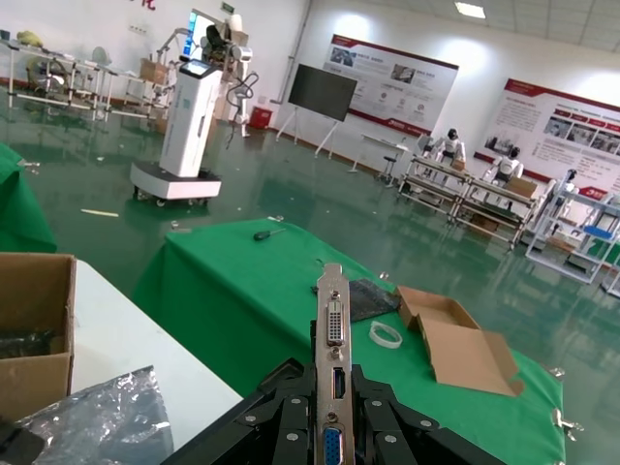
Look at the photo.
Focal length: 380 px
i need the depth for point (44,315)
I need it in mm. about 583 millimetres
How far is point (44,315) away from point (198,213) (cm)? about 286.7 centimetres
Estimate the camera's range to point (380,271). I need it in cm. about 357.9 centimetres
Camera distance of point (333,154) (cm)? about 832.5 centimetres
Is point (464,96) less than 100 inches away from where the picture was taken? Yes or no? no
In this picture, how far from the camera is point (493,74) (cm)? about 691.0 centimetres
